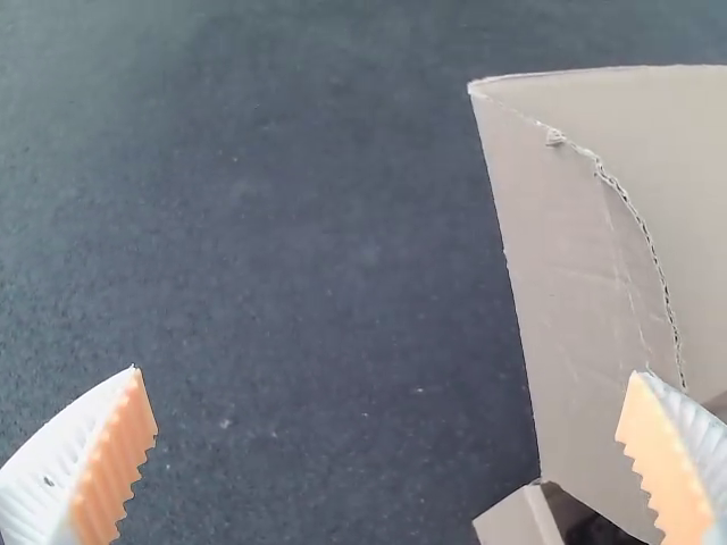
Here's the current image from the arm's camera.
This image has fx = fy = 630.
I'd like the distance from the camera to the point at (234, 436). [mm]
277 mm or so.
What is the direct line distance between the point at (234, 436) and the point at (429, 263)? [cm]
That's roughly 14 cm.
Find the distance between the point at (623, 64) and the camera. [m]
Its depth is about 0.45 m.
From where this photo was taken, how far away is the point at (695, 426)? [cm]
That's 10 cm.
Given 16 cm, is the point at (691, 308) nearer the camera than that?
no
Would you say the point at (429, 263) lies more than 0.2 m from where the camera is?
yes
